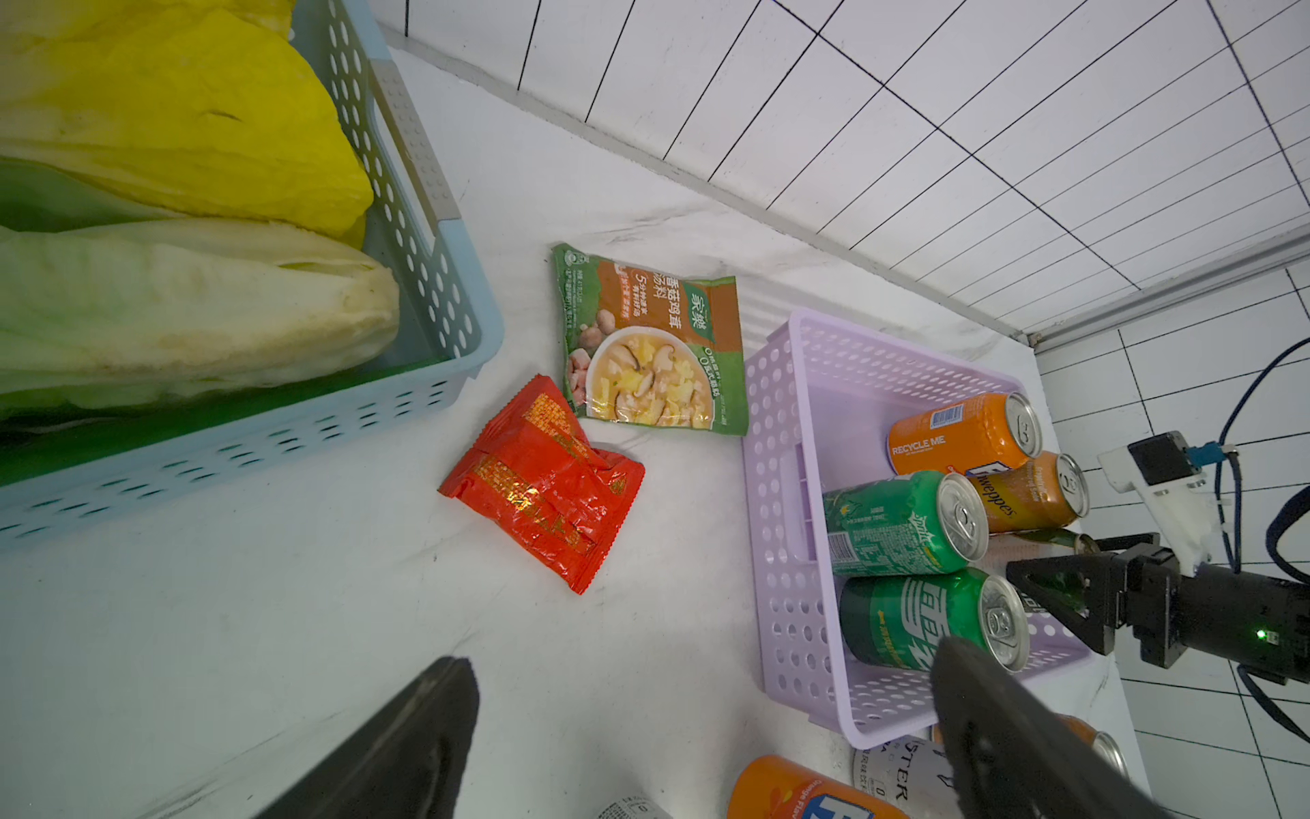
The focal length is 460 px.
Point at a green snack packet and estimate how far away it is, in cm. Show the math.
Pixel: (652, 328)
Endpoints: (641, 424), (657, 273)
Span in the image = √((657 - 641)² + (424 - 273)²) = 152 px
Real span ≈ 11.4 cm
Depth = focal length · real span / span in the image = 460 · 11.4 / 152 = 34.5 cm
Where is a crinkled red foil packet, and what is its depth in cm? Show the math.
Pixel: (557, 490)
Endpoints: (484, 428), (619, 527)
Span in the image = √((619 - 484)² + (527 - 428)²) = 167 px
Real span ≈ 9.8 cm
Depth = focal length · real span / span in the image = 460 · 9.8 / 167 = 27.0 cm
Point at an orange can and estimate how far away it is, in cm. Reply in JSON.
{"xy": [980, 436], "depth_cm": 38.0}
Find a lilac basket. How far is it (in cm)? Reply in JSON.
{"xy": [839, 379], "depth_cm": 42.5}
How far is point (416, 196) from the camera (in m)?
0.230
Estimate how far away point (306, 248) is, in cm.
19.2
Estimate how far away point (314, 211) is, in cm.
19.4
